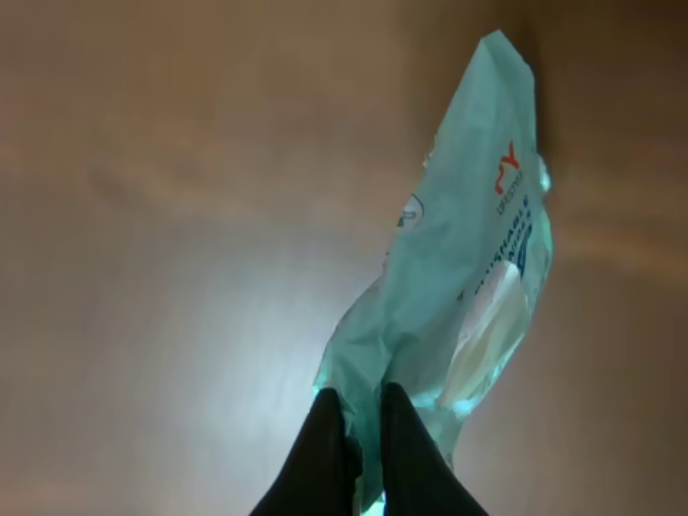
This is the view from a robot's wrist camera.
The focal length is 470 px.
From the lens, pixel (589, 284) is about 20 cm away.
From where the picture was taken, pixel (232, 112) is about 21 cm away.
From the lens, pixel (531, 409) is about 22 cm away.
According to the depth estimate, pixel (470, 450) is 23 cm from the camera.
